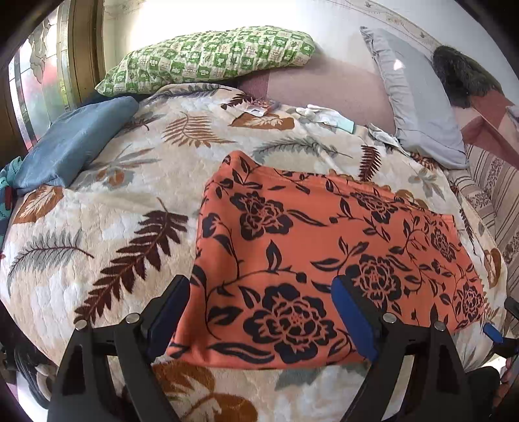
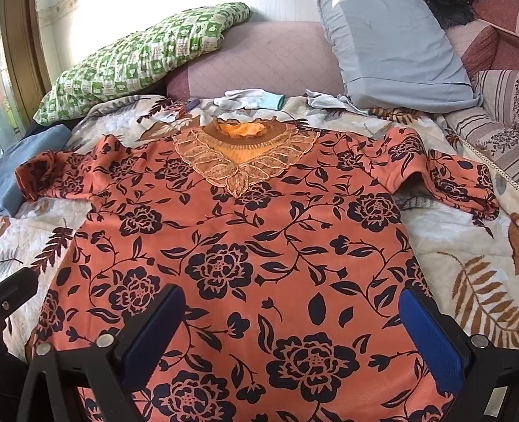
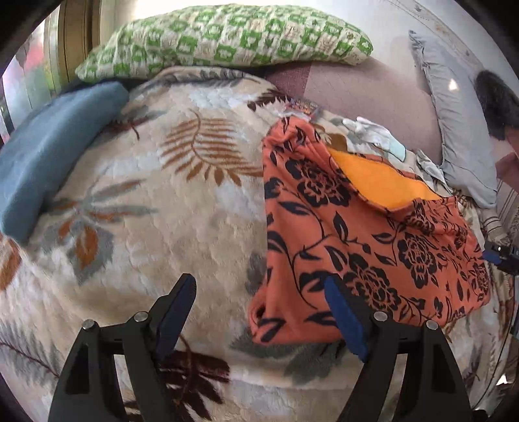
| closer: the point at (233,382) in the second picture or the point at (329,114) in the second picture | the point at (233,382) in the second picture |
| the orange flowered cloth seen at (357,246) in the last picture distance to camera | 6.9 inches |
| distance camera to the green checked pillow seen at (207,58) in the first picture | 15.3 inches |
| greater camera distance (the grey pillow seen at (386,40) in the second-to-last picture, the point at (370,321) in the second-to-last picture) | the grey pillow seen at (386,40) in the second-to-last picture |
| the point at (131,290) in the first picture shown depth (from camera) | 6.5 inches |
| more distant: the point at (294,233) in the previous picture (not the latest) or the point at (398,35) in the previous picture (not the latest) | the point at (398,35) in the previous picture (not the latest) |
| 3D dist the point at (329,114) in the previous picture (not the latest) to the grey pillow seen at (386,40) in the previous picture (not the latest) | 9.7 inches |
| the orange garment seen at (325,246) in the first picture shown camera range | 8.0 inches |
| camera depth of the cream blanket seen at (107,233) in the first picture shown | 7.7 inches |
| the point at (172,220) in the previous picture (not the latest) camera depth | 13.7 inches |
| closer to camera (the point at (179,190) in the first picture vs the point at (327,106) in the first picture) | the point at (179,190) in the first picture |
